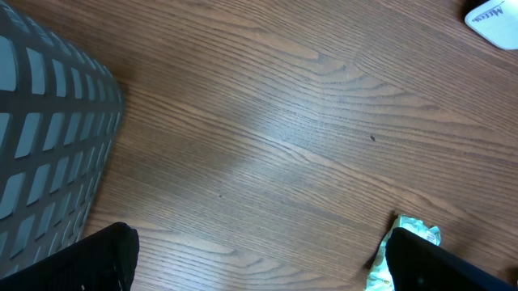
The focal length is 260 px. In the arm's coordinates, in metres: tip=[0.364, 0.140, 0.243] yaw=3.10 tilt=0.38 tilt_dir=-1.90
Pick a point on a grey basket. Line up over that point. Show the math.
Grey basket: at (61, 101)
Going straight down, the gripper lands at: (238, 153)
Error right in the picture ≈ -0.115 m
Error up in the picture ≈ 0.053 m
Picture right, in the arm's axes = (cos(yaw), sin(yaw)) = (cos(3.10), sin(3.10)) = (-0.999, 0.042)
Picture up, in the arm's axes = (-sin(yaw), cos(yaw)) = (-0.042, -0.999)
Move = error right × picture right + error up × picture up = -0.115 × (-0.999, 0.042) + 0.053 × (-0.042, -0.999) = (0.113, -0.058) m
New position = tip + move = (0.364, 0.140) + (0.113, -0.058) = (0.477, 0.082) m
Distance to move = √(0.113² + (-0.058)²) = 0.127 m
Lined up before moving (within 0.02 m)? 0.127 ≥ 0.02, so no
